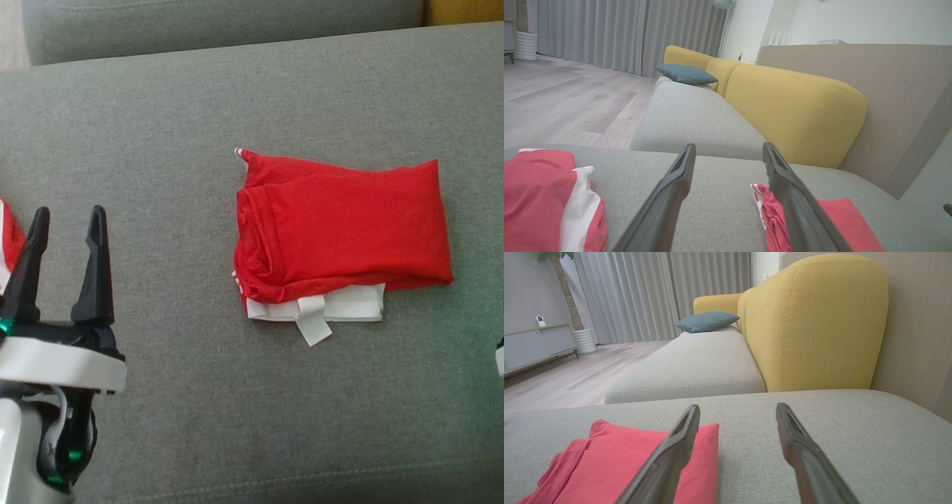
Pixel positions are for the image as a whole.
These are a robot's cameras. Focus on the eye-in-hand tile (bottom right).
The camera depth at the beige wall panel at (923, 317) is 41.7 centimetres.
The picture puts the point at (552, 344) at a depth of 239.6 centimetres.
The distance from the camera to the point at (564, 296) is 305.2 centimetres.
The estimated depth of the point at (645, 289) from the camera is 353.3 centimetres.
